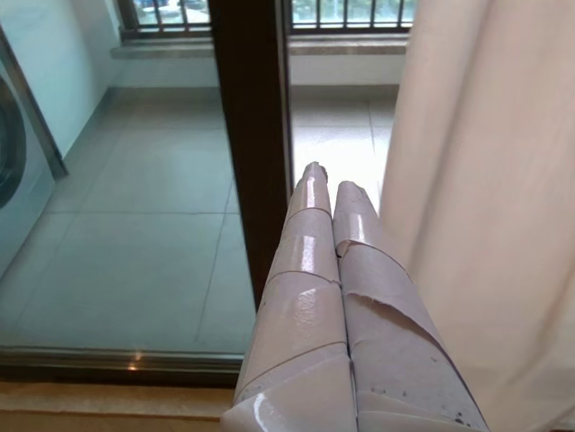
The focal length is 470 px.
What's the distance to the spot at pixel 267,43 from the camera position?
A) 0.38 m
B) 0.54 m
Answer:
B
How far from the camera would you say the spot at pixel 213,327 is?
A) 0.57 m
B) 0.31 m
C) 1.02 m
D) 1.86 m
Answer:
C
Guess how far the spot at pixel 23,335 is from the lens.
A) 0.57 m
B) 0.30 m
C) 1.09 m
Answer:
C
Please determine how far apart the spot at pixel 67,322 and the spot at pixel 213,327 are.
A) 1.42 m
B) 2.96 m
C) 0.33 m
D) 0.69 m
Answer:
C
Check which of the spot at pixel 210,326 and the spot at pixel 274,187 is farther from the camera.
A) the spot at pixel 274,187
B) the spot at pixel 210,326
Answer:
B
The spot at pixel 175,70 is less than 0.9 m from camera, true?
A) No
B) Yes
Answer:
B
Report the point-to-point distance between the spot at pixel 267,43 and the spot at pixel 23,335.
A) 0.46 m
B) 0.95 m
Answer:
B
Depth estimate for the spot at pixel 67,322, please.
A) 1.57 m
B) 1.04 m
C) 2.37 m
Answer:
B
